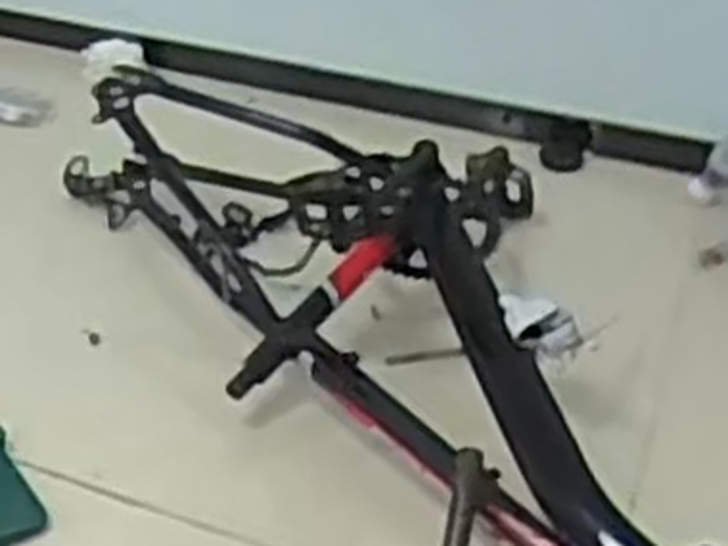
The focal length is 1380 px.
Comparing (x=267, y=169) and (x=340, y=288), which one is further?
(x=267, y=169)

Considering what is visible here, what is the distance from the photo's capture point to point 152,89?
5.102 feet

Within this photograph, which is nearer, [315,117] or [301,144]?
[301,144]

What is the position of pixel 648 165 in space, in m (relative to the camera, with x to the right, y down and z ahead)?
(0.357, -0.140, 1.865)

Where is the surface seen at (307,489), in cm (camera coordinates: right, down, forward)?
(-6.2, 23.1, 150.4)

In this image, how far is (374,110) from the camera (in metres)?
1.818

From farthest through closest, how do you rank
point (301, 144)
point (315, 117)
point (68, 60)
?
point (68, 60) → point (315, 117) → point (301, 144)

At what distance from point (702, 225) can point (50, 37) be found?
94.2cm

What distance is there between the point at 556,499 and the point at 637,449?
0.423ft

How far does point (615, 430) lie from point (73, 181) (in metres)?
0.714

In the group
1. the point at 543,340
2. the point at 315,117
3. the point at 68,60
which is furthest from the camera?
the point at 68,60

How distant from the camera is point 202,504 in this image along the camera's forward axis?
1454 mm

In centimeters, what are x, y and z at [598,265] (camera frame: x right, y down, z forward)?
(26.4, -1.1, 167.4)

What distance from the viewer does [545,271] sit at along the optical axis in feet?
5.473

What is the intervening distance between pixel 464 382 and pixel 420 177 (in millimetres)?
245

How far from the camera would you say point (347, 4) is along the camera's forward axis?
1.748 meters

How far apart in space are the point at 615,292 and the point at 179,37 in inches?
27.50

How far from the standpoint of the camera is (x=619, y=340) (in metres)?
1.545

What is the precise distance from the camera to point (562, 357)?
1.415 metres

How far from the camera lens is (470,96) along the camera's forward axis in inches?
74.60

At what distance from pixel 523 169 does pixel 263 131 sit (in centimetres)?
41.0

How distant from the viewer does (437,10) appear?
72.12 inches
